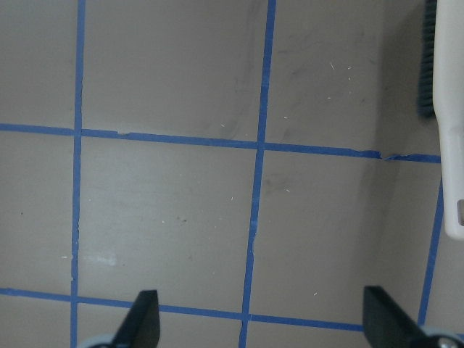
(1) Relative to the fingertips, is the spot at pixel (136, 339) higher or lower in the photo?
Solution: lower
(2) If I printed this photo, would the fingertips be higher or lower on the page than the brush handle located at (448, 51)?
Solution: lower
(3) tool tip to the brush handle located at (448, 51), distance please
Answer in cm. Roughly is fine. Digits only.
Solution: 35
